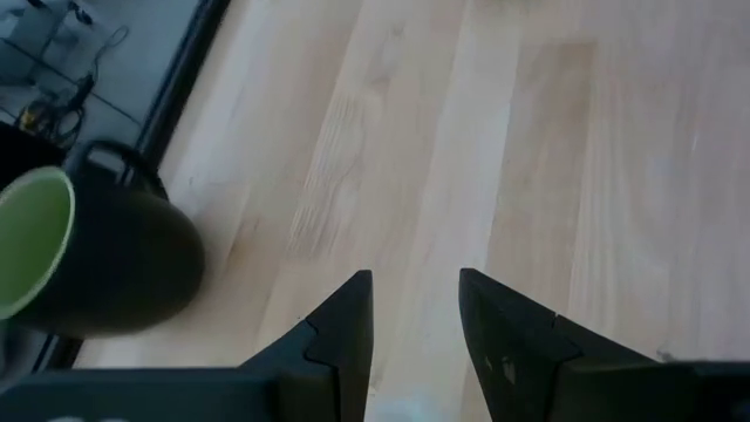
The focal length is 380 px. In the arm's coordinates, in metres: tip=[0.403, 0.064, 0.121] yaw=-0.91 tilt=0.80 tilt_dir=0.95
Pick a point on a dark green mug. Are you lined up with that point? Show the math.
Dark green mug: at (102, 246)
Where the gripper would land, going straight down: (457, 331)
Gap right in the picture ≈ -0.181 m
Gap up in the picture ≈ 0.039 m
Picture right, in the arm's axes = (cos(yaw), sin(yaw)) = (cos(-0.91), sin(-0.91)) = (0.614, -0.790)
Picture up, in the arm's axes = (-sin(yaw), cos(yaw)) = (0.790, 0.614)
Move = gap right × picture right + gap up × picture up = -0.181 × (0.614, -0.790) + 0.039 × (0.790, 0.614) = (-0.080, 0.167) m
New position = tip + move = (0.403, 0.064) + (-0.080, 0.167) = (0.323, 0.231) m
Length of the move = √((-0.080)² + 0.167²) = 0.185 m
Lined up (within 0.02 m)? 0.185 ≥ 0.02, so no
